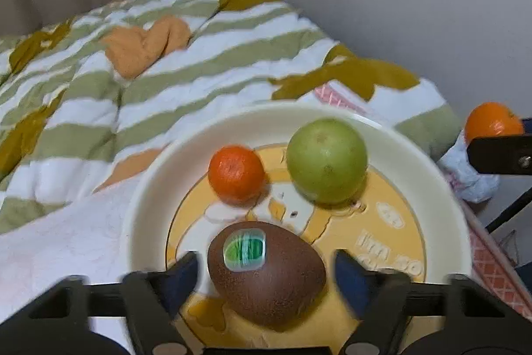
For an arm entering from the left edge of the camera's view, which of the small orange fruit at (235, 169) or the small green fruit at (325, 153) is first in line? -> the small orange fruit
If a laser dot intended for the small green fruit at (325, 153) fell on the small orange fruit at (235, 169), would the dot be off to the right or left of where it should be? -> left
